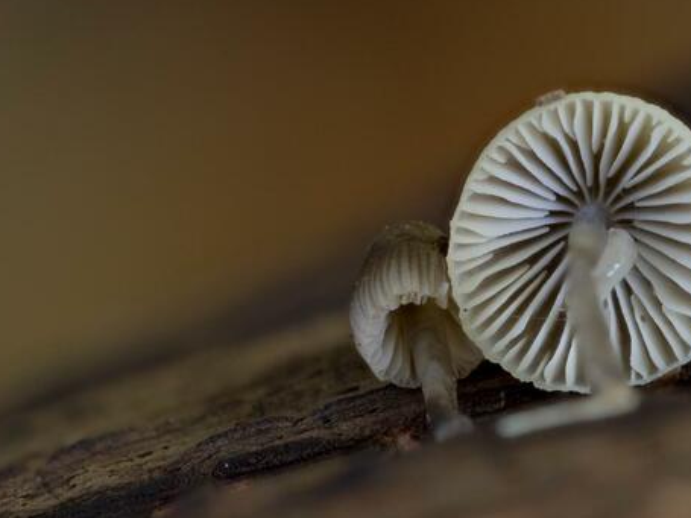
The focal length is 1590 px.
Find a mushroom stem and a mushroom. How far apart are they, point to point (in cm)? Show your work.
Mushroom stem: pixel (588, 327), depth ≈ 8.6 cm
Mushroom: pixel (591, 249), depth ≈ 9.1 cm
Difference in the image plane ≈ 0.4 cm
Depth difference = 9.1 − 8.6 = 0.5 cm
Straight-line distance = √(difference in the image plane² + depth difference²) = √(0.4² + 0.5²) = 0.6 cm
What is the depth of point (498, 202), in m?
0.09
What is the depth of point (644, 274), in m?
0.10
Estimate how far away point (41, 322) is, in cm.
11.3
